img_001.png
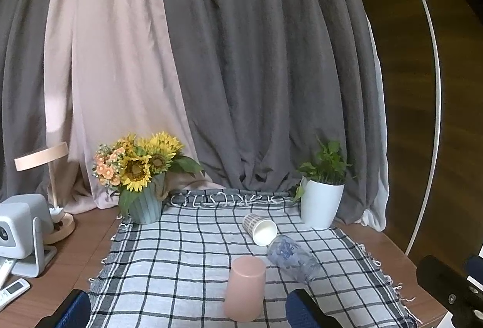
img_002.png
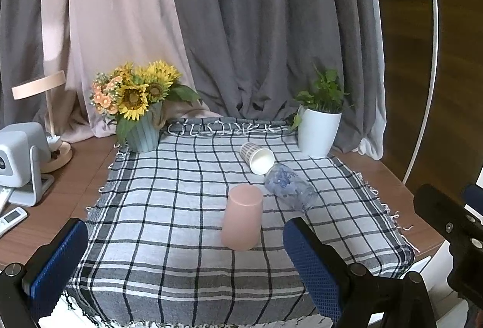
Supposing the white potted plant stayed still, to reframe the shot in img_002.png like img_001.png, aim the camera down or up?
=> Up
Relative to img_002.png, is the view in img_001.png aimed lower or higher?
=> Higher
